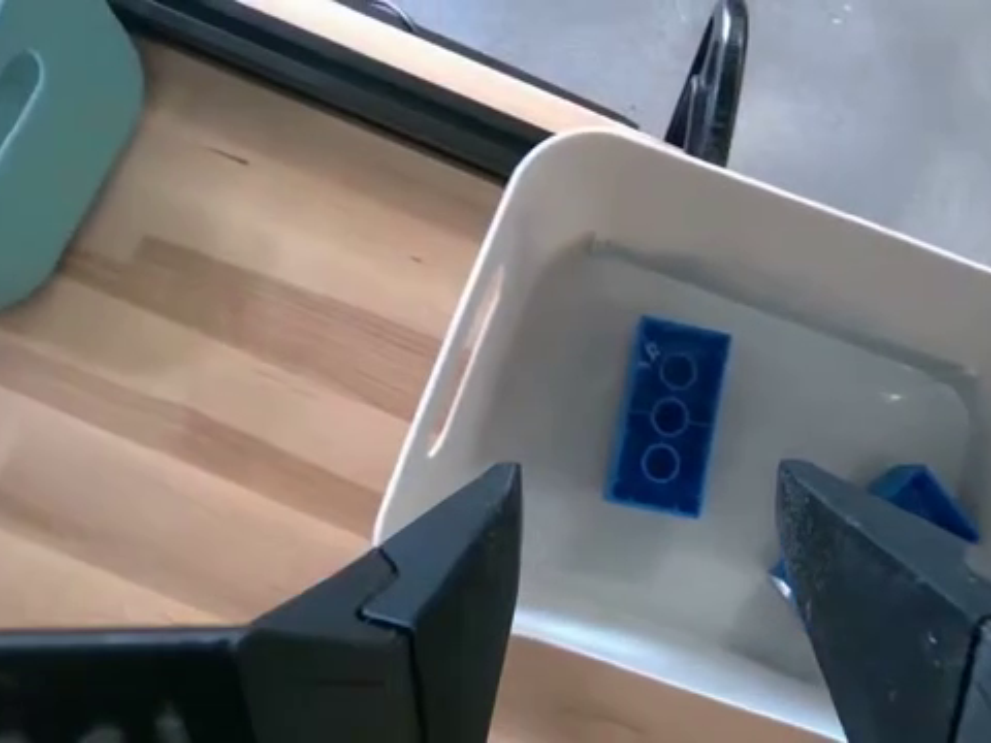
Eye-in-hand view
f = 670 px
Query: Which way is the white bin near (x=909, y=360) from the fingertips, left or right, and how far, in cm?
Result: 11.1 centimeters to the right
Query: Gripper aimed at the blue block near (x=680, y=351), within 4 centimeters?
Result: Yes
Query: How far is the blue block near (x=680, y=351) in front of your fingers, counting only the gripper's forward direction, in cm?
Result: About 13.2 centimeters
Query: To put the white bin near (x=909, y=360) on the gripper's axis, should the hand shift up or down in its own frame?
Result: Down
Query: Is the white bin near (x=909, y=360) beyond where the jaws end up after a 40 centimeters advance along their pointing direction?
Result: No
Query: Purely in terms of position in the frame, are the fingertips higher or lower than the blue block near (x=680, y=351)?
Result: Lower
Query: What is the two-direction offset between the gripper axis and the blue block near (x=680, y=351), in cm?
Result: 2.0 centimeters to the right and 2.1 centimeters down
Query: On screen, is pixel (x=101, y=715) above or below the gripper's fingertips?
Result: Below
